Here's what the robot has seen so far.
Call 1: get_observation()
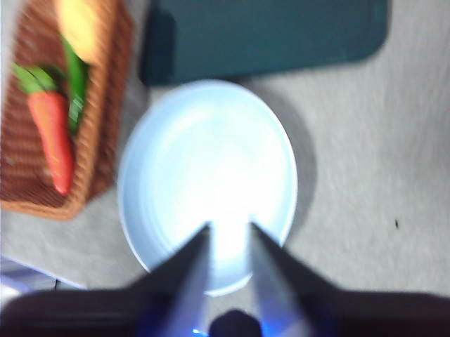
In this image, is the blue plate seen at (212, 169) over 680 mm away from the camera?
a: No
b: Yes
a
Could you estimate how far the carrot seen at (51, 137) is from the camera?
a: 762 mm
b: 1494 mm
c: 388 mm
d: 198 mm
c
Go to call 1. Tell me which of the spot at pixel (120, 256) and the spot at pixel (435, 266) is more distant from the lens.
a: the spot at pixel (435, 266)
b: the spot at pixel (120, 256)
b
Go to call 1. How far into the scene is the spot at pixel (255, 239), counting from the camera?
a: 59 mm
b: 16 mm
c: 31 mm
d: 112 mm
d
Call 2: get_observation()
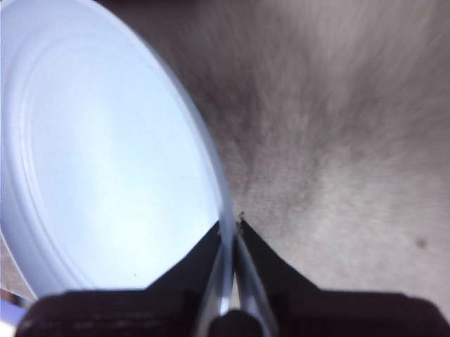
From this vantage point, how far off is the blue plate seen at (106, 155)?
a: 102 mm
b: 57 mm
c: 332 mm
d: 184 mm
d
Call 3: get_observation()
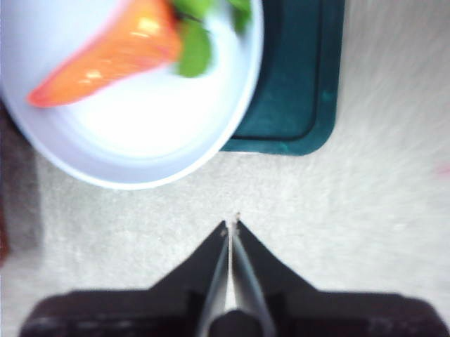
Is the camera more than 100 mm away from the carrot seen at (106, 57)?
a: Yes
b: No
a
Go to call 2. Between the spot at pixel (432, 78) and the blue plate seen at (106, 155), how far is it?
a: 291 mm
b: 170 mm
b
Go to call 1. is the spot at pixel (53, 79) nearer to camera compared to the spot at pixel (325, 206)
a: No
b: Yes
a
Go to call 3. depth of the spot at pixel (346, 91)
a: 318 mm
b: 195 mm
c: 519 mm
b
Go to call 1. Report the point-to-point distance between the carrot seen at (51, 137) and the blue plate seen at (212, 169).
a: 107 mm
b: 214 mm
b
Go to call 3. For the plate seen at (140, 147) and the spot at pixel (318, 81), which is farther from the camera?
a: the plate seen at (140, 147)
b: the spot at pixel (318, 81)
a
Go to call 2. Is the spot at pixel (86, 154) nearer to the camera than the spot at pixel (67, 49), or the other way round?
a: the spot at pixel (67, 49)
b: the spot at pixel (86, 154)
a
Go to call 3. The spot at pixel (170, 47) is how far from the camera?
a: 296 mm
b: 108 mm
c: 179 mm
c
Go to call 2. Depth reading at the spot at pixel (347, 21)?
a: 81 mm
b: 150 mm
b
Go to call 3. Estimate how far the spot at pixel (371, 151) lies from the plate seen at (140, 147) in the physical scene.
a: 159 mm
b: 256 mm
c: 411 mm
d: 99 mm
a
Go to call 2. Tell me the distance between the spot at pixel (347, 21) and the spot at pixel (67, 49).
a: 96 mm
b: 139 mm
b
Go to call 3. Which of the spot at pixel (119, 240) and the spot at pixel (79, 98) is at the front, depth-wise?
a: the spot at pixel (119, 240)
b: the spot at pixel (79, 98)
b
